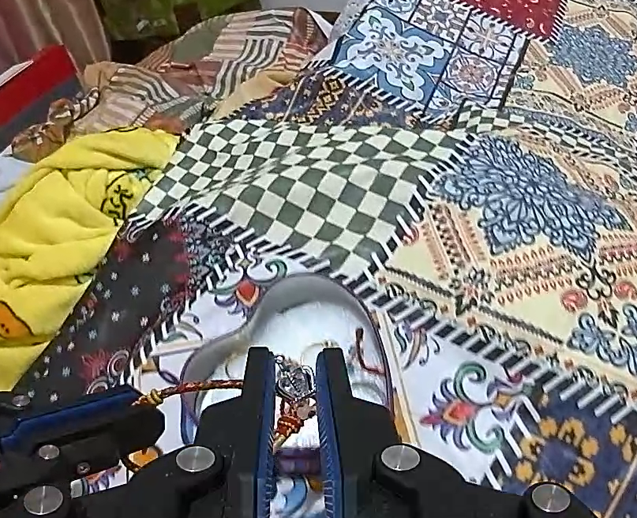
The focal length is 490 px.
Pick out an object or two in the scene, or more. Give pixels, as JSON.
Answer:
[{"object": "silver charm", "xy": [297, 384]}]

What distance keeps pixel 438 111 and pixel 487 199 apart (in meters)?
0.272

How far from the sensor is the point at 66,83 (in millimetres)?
1072

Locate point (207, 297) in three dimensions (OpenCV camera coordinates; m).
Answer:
(-0.066, 0.023, 0.288)

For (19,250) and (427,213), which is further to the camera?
(19,250)

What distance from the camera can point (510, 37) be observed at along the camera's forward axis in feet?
1.816

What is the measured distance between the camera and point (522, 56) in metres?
0.541

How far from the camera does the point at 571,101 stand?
1.596 feet

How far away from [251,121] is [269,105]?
9.9 cm

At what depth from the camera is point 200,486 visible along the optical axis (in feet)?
0.236

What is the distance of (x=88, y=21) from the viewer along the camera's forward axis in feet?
5.001

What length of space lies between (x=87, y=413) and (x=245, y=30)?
104.6 centimetres

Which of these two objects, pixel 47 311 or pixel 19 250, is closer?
pixel 47 311

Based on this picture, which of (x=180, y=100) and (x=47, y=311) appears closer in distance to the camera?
(x=47, y=311)

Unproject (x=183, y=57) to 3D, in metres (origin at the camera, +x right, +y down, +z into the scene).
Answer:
(-0.312, -0.472, 1.043)

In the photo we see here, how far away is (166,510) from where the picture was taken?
0.065 m

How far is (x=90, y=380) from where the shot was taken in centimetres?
28.6

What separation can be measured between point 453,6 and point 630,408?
0.550 meters
